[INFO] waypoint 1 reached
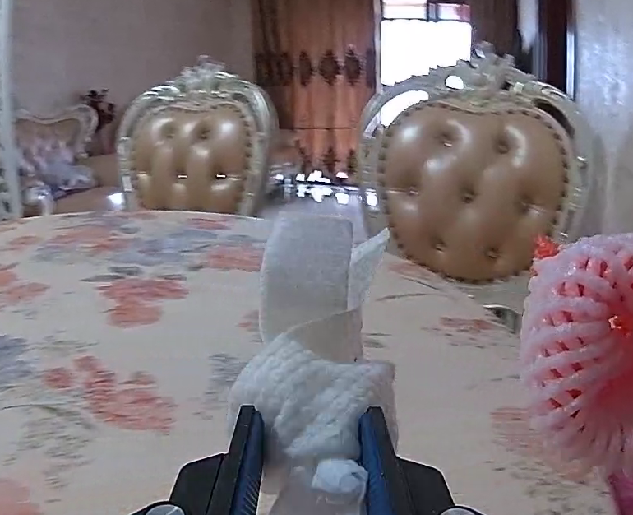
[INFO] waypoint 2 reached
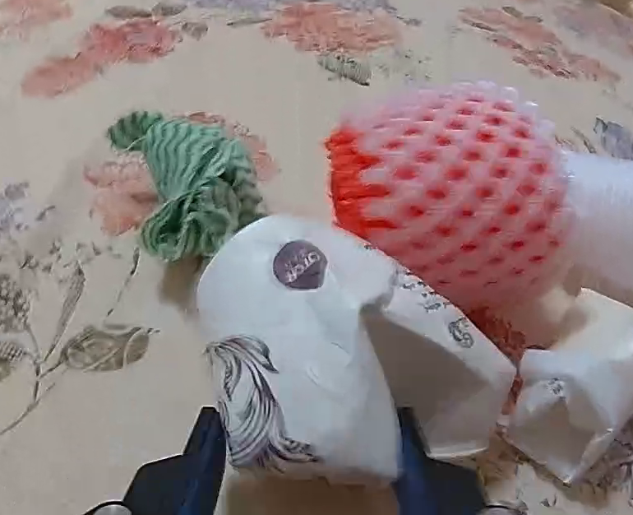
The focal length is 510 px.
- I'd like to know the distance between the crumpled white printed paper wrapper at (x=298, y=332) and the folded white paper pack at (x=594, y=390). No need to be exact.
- 82 millimeters
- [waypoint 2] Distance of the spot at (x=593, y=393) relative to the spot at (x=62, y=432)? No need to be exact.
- 153 millimeters
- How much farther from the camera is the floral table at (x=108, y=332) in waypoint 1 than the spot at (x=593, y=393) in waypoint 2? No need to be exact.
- 341 millimeters
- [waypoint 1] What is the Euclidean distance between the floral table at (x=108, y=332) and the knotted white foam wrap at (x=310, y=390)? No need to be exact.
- 395 millimeters
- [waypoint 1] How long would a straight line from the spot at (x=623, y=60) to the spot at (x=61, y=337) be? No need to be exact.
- 1016 millimeters
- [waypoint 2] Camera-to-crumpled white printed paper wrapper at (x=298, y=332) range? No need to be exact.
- 112 millimeters
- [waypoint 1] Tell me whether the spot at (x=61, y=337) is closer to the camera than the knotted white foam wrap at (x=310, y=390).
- No
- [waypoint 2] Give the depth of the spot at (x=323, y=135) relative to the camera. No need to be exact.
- 263 millimeters
